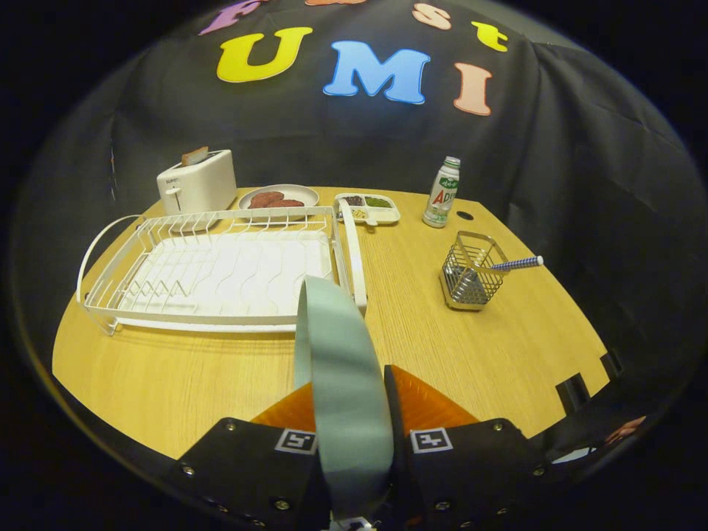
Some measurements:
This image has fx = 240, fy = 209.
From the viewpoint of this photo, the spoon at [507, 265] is 10.4in away.
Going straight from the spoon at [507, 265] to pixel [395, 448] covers 11.1in.
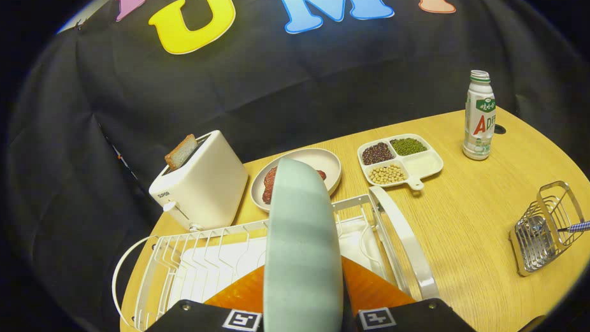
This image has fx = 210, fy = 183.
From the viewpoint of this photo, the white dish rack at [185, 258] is 13.2in away.
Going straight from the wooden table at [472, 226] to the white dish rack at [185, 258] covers 19.9in.
